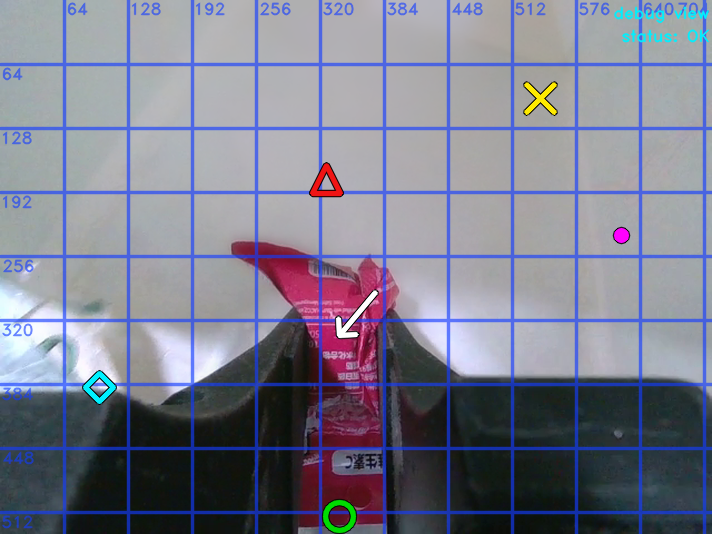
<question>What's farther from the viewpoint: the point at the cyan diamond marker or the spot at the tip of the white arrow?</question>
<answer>The point at the cyan diamond marker.</answer>
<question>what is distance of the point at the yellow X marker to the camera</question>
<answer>~10.5 in.</answer>
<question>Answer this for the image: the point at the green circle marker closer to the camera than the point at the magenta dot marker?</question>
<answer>Yes.</answer>
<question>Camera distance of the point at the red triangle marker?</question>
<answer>~8.5 in.</answer>
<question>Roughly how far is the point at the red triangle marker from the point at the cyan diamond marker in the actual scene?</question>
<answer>~5.1 in.</answer>
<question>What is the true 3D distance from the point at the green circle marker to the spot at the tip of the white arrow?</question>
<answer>~1.9 in.</answer>
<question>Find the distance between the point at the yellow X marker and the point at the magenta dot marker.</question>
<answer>~3.8 in.</answer>
